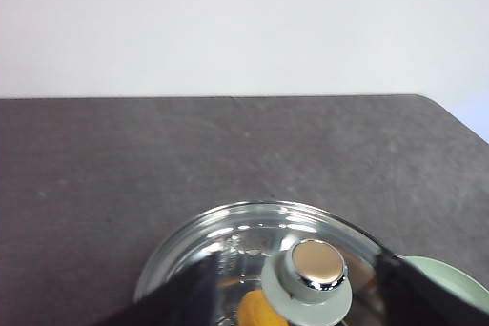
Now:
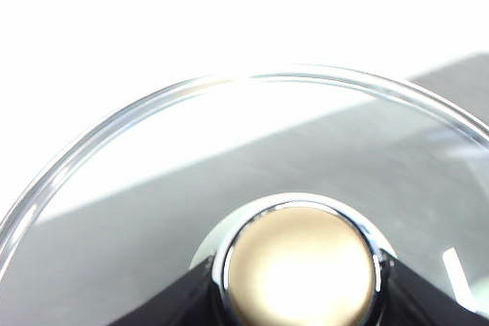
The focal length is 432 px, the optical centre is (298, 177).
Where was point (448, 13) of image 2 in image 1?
[399, 36]
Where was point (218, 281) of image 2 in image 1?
moved
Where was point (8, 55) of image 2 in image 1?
out of view
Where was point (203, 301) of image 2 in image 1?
on the gripper
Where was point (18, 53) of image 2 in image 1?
out of view
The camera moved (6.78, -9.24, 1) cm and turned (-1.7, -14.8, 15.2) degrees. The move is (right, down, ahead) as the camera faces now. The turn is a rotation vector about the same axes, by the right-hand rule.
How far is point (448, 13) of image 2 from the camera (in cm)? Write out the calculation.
In image 1: (399, 36)
Lens distortion: small
Corrected for the turn = (399, 36) rotated by (1.7, 14.8, -15.2) degrees = (479, -31)
Parallax in y = -31 − 13 = -44 px
Pixels from centre = -31 − 177 = -208 px
Depth = (focal length × move down − pixels from centre × move ahead) / parallax = (432 × (-9.24) − (-208) × 1) / (-44) = (-3991.68 − (-208)) / (-44) = -3783.68 / (-44) = 86.0 cm
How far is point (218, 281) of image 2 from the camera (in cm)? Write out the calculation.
In image 1: it moved, so can't triangulate
Estimated depth ≈ 11.3 cm
